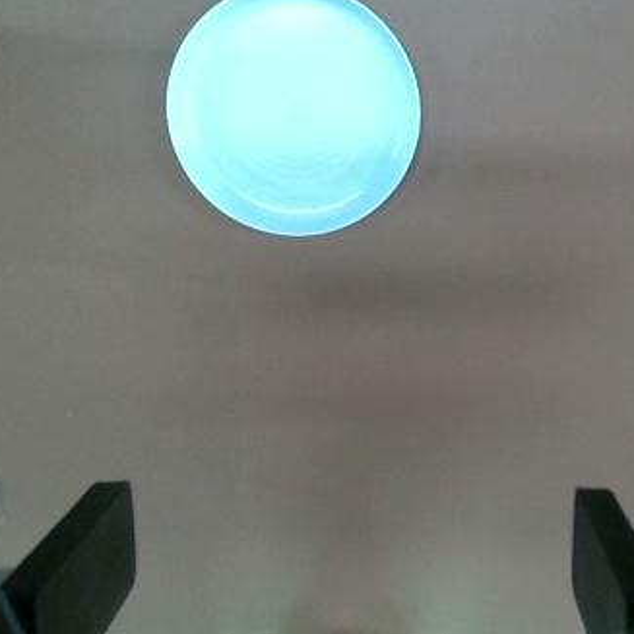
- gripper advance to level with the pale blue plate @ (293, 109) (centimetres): 42
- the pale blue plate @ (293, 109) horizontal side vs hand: left
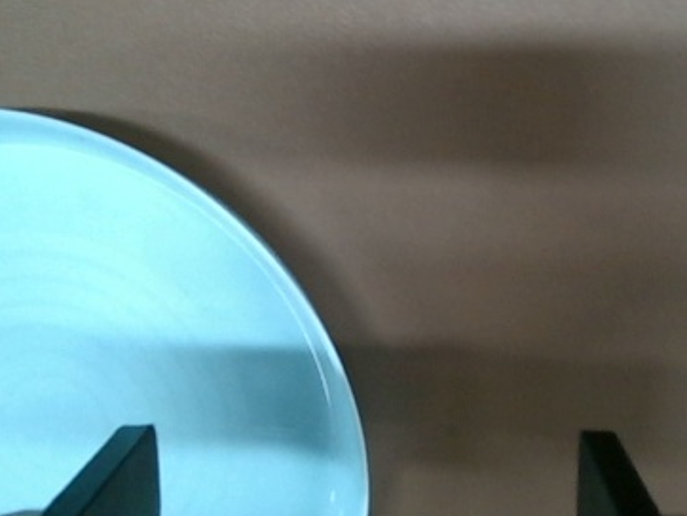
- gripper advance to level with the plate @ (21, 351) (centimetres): 4
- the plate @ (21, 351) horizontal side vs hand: left
